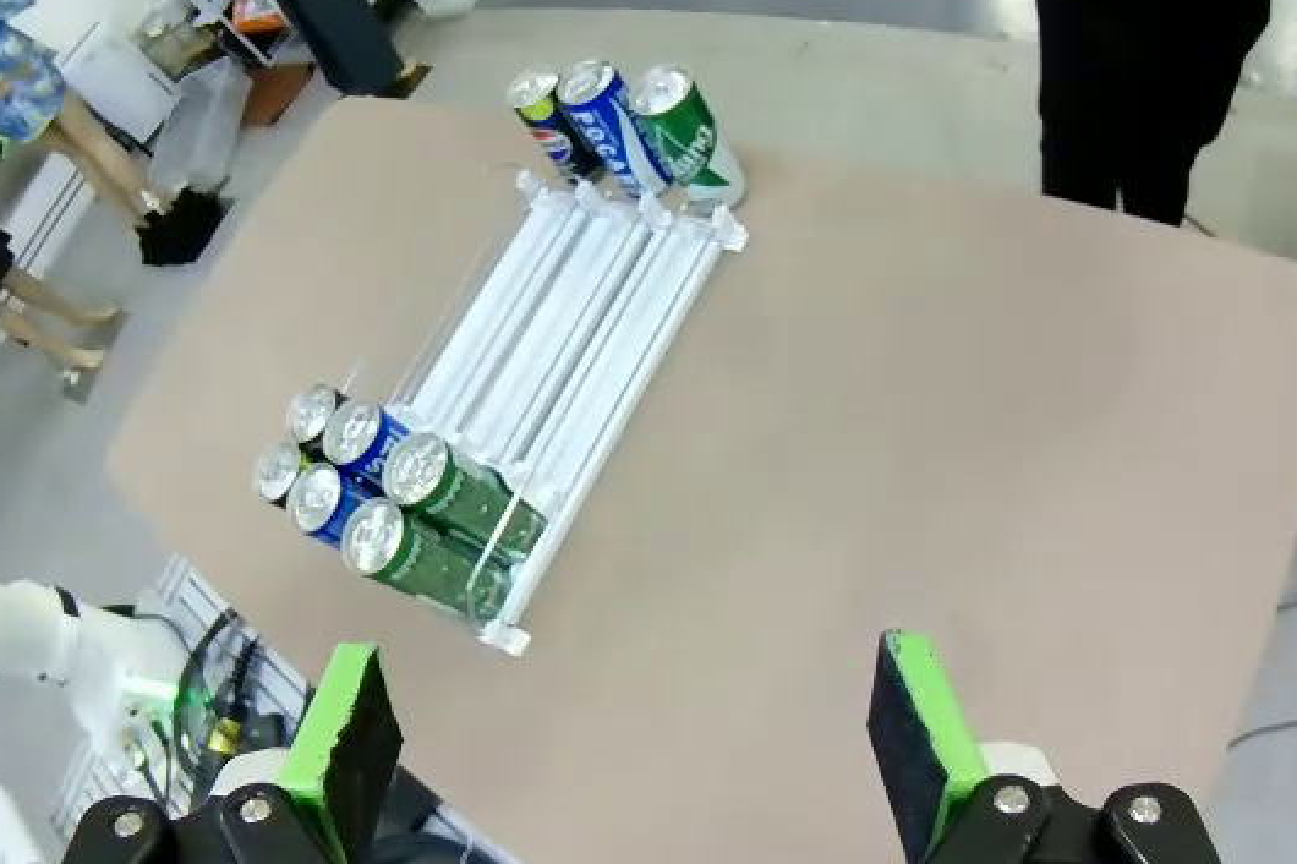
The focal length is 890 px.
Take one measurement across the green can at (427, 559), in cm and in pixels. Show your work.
Physical size ~ 4.5 cm
Edge pixels: (410, 593), (440, 534)
Size in pixels = sqrt((440 - 410)**2 + (593 - 534)**2) = 66 px
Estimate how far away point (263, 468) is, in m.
0.659
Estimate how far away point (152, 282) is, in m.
3.013
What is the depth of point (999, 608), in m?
0.508
